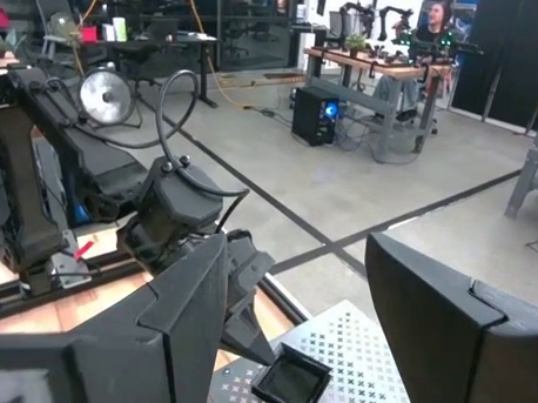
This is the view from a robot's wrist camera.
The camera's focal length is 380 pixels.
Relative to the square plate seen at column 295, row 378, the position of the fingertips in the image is higher.
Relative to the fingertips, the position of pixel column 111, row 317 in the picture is lower.
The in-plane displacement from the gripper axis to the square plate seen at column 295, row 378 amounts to 1.7 centimetres to the right and 27.5 centimetres down.
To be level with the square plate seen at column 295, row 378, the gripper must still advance 21.2 centimetres.
